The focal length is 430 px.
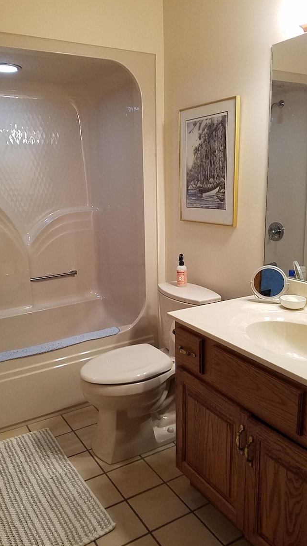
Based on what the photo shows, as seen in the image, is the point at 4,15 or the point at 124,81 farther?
the point at 124,81

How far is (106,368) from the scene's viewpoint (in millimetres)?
2048

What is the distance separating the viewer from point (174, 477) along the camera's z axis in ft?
6.49

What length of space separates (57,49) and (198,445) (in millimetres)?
2027

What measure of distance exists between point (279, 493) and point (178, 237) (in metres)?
1.60

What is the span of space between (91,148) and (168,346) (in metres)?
1.69

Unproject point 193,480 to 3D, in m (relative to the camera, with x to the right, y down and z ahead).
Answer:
(0.16, 0.85, 1.75)

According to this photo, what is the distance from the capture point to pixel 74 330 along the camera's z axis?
10.4 ft

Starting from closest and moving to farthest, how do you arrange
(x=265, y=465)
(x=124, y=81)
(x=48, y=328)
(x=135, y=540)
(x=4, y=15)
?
(x=265, y=465)
(x=135, y=540)
(x=4, y=15)
(x=124, y=81)
(x=48, y=328)

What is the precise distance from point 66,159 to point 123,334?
1.40 m

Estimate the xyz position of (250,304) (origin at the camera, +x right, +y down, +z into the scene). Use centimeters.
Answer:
(41, 14, 182)

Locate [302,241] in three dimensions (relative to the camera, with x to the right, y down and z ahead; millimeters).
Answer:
(604, -127, 1730)

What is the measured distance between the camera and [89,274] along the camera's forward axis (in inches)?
134

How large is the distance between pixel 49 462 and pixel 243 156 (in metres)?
1.75

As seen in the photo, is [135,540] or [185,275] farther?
[185,275]

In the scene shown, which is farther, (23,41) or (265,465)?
(23,41)

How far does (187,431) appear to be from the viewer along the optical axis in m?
1.75

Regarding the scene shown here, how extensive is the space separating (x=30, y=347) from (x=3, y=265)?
2.69 feet

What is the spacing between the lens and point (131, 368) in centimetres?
204

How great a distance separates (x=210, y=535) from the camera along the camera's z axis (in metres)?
1.66

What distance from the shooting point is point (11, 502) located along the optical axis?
6.06 ft

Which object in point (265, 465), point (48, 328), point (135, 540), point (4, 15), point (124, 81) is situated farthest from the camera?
point (48, 328)

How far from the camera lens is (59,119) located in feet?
10.2
